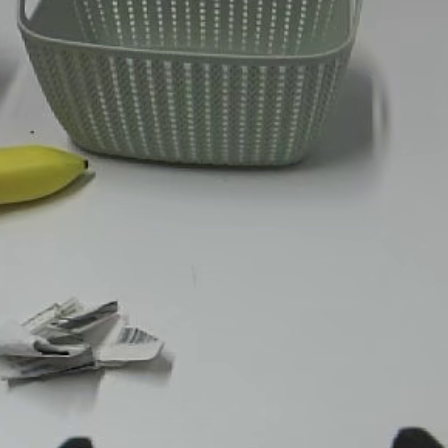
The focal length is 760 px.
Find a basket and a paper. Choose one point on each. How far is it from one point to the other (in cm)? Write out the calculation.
Basket: pixel (198, 78), depth ≈ 44.5 cm
Paper: pixel (71, 339), depth ≈ 41.2 cm
Difference across the image ≈ 16.6 cm
Depth difference = 44.5 − 41.2 = 3.3 cm
Total distance = √(difference across the image² + depth difference²) = √(16.6² + 3.3²) = 16.9 cm
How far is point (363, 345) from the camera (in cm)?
42.1
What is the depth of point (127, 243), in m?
0.469
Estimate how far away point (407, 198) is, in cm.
49.6
